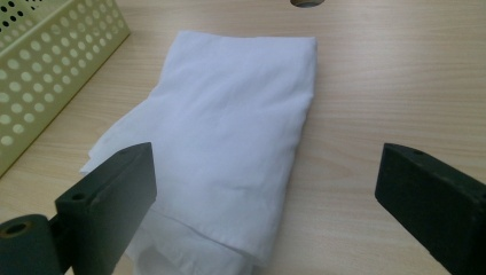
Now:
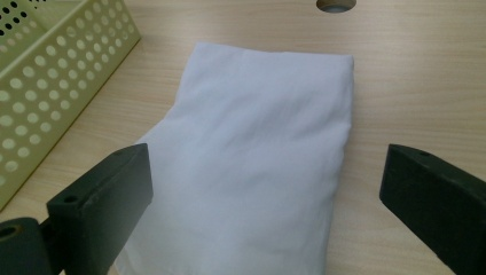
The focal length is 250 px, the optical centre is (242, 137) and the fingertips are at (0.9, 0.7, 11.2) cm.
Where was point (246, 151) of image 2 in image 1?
[218, 117]
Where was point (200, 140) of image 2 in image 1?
[178, 111]
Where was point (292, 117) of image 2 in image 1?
[261, 89]
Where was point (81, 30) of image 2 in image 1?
[74, 21]
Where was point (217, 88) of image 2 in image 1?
[195, 69]
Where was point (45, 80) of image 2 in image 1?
[39, 64]
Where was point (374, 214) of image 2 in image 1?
[330, 168]
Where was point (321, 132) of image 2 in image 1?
[286, 100]
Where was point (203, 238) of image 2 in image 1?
[179, 183]
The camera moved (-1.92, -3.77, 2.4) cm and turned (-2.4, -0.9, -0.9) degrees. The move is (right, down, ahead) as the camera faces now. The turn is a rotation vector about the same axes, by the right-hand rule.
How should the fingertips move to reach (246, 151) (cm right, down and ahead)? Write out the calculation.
Same point in image 1: (218, 117)
Lens distortion: small
Without the rotation = (218, 117) rotated by (2.4, 0.9, 0.9) degrees = (222, 106)
Parallax in y = 106 - 151 = -45 px
Pixels from centre = 106 - 137 = -31 px
Depth = (focal length × move down - pixels from centre × move ahead) / parallax = (250 × (-3.77) - (-31) × 2.4) / (-45) = (-942.5 - (-74.4)) / (-45) = -868.1 / (-45) = 19.3 cm
Right of the camera = (x - centre x) × depth / focal length = (246 - 242) × 19.3 / 250 = 0.3 cm
Down from the camera = (y - centre y) × depth / focal length = (151 - 137) × 19.3 / 250 = 1.1 cm
From the fingertips = (right, down, depth) - fingertips = (0.3, 1.1, 19.3) - (0.9, 0.7, 11.2) = (-0.6, 0.4, 8.1) cm
Between the fingers? no
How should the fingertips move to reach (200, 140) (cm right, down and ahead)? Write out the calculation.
Same point in image 1: (178, 111)
Lens distortion: small
Without the rotation = (178, 111) rotated by (2.4, 0.9, 0.9) degrees = (182, 100)
Parallax in y = 100 - 140 = -40 px
Pixels from centre = 100 - 137 = -37 px
Depth = (focal length × move down - pixels from centre × move ahead) / parallax = (250 × (-3.77) - (-37) × 2.4) / (-40) = (-942.5 - (-88.8)) / (-40) = -853.7 / (-40) = 21.3 cm
Right of the camera = (x - centre x) × depth / focal length = (200 - 242) × 21.3 / 250 = -3.6 cm
Down from the camera = (y - centre y) × depth / focal length = (140 - 137) × 21.3 / 250 = 0.3 cm
From the fingertips = (right, down, depth) - fingertips = (-3.6, 0.3, 21.3) - (0.9, 0.7, 11.2) = (-4.5, -0.4, 10.1) cm
Between the fingers? no
